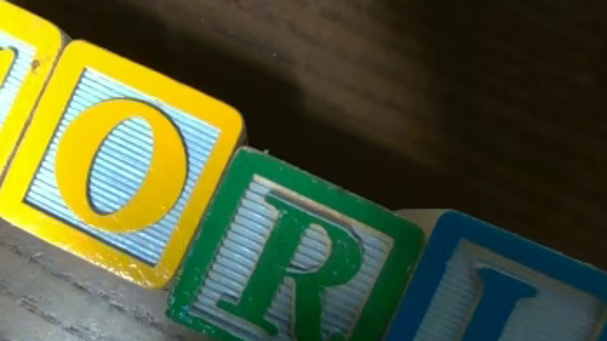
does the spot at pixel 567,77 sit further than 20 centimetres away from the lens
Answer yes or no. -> no
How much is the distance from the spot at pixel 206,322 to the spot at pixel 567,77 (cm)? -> About 8 centimetres.
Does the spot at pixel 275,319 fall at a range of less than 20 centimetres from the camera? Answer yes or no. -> yes
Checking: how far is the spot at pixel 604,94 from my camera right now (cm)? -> Close to 12 centimetres.
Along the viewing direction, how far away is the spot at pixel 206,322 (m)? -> The depth is 0.08 metres.
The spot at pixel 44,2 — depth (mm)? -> 109 millimetres or so.
